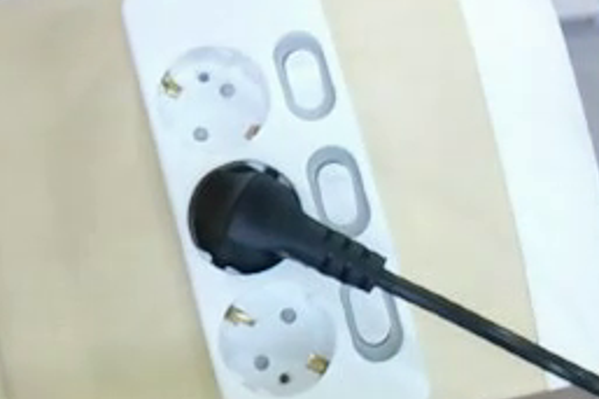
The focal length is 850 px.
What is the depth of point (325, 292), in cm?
27.9
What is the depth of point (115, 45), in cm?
32.9
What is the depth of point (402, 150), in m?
0.324
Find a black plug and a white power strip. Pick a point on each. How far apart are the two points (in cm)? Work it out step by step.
Black plug: at (248, 222), depth ≈ 25.9 cm
White power strip: at (315, 358), depth ≈ 27.8 cm
Gap in the image plane ≈ 4.9 cm
Depth gap = 27.8 - 25.9 = 1.9 cm
Straight-line distance = sqrt(gap in the image plane^2 + depth gap^2) = sqrt(4.9^2 + 1.9^2) = 5.3 cm
